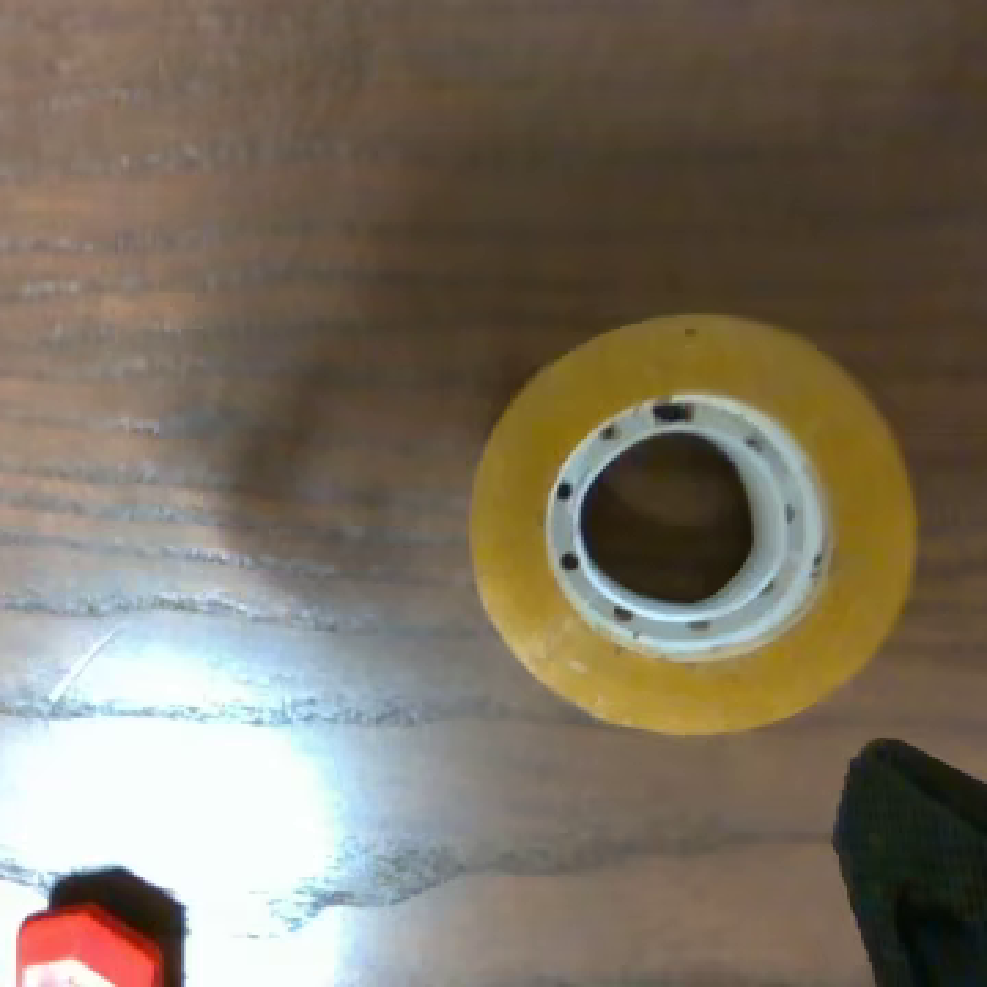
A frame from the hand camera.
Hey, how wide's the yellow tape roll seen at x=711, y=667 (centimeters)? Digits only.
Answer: 5.6
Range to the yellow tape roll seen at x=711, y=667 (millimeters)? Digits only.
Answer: 117
